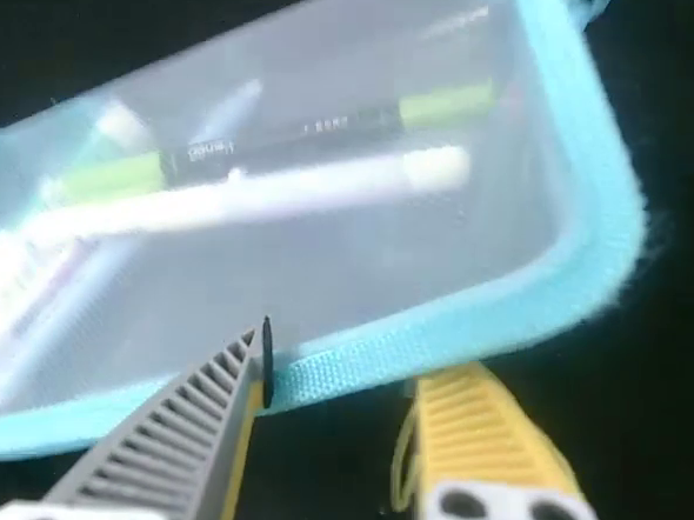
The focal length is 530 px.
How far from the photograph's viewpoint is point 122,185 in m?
0.209

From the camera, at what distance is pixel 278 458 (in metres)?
0.177

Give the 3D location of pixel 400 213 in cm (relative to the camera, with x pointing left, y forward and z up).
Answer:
(-1.7, 17.5, 1.5)

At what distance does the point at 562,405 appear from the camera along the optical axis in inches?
7.17

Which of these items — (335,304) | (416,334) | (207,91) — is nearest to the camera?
(416,334)

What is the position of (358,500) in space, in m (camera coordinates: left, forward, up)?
(-0.003, 0.171, -0.076)

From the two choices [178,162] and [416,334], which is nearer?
[416,334]

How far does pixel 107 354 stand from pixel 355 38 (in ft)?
0.513

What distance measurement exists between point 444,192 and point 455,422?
9.8 centimetres

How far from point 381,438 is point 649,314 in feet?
0.346

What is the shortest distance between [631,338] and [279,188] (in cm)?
13.4

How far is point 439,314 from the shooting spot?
0.350 ft

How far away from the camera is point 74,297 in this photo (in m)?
0.190

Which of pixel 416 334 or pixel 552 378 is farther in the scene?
pixel 552 378

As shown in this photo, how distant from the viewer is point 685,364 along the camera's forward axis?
187 millimetres

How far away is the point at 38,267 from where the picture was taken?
202 millimetres

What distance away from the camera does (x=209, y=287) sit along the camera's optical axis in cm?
17.9

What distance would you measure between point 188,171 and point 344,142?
6.2 cm

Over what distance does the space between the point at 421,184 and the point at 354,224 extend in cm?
2.6

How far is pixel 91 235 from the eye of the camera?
20.2cm

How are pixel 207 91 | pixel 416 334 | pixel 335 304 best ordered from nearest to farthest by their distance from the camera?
pixel 416 334
pixel 335 304
pixel 207 91

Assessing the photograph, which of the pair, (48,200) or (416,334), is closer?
(416,334)

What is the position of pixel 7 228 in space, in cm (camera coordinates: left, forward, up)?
(14.1, 21.8, 1.3)
